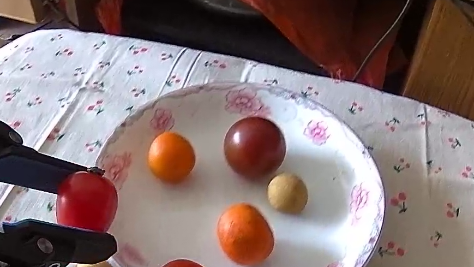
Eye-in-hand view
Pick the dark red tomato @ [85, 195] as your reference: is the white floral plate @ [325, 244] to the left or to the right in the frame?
right
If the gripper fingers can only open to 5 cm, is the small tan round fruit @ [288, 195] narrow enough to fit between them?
yep
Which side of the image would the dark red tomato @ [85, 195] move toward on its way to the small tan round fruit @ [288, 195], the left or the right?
right
